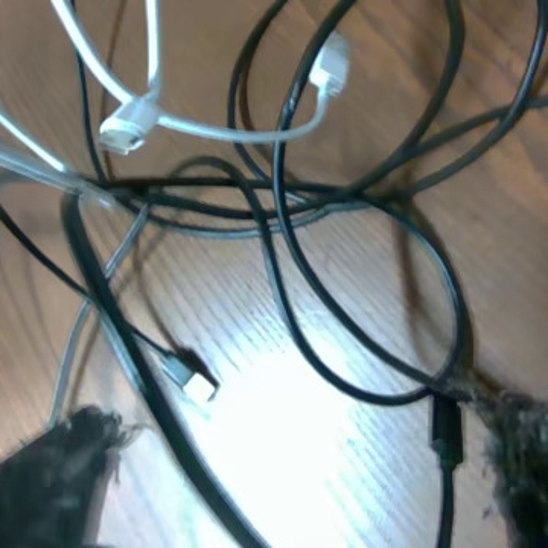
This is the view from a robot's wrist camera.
Relative to the jaws, the side-to-side position of the plug at <332, 63> is two centimetres to the right.
Counting only the direction the gripper points, the plug at <332, 63> is ahead of the jaw tips by twenty centimetres.
In this camera frame, the fingers aim at the plug at <332, 63> once they move up.
